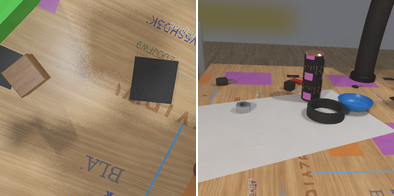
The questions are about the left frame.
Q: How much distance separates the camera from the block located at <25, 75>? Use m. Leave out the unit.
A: 0.263
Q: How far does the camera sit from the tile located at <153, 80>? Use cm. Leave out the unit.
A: 29.7
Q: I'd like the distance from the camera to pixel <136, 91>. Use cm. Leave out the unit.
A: 29.8
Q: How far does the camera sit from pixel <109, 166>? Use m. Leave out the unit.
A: 0.315
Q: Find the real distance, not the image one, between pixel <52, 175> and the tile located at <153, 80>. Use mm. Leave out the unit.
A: 171
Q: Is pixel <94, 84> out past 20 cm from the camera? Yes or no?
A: Yes
